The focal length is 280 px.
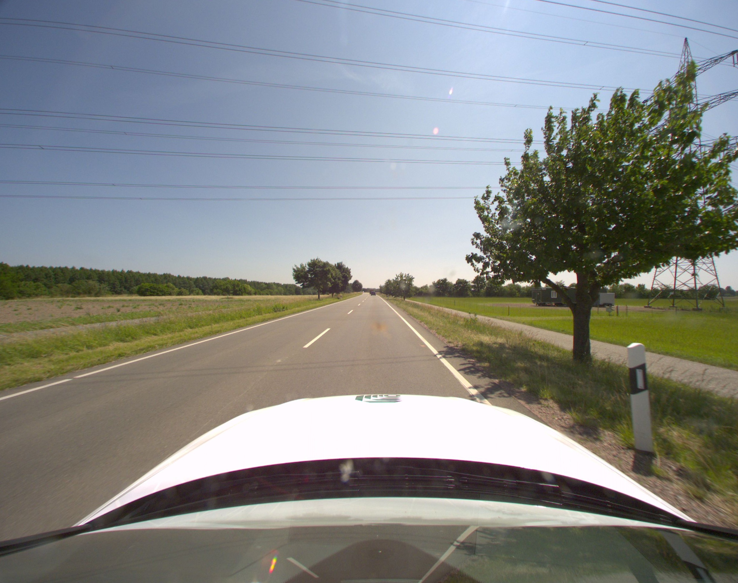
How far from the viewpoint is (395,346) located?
771cm

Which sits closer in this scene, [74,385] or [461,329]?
[74,385]

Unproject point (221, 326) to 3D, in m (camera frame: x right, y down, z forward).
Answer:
(-6.97, 1.67, 12.63)

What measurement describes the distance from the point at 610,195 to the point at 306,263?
4175 cm

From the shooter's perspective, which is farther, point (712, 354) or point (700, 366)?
point (712, 354)

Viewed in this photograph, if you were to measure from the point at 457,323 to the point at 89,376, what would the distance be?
1208 centimetres

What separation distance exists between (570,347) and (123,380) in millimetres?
14722

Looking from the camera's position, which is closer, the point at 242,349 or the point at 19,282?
the point at 242,349

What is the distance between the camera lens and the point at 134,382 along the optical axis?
4776 millimetres

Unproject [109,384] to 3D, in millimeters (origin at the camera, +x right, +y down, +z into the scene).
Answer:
(-4534, 1597, 4736)

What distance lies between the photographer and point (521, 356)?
6398 millimetres

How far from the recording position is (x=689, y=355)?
994cm

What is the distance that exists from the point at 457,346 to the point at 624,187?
4828 millimetres

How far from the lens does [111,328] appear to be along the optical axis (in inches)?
402

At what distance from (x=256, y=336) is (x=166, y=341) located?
277cm

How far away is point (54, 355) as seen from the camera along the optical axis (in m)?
6.79

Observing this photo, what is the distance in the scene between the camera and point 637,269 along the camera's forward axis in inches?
268

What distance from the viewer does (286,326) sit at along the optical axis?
501 inches

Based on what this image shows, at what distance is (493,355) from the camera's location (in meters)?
6.54

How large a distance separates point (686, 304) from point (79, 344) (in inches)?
2745

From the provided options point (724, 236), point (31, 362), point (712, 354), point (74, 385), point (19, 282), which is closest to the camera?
point (74, 385)

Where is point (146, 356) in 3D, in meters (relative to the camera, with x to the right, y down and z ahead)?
(-5.69, 1.64, 6.89)

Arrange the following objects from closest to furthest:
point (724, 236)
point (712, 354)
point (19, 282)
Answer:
1. point (724, 236)
2. point (712, 354)
3. point (19, 282)
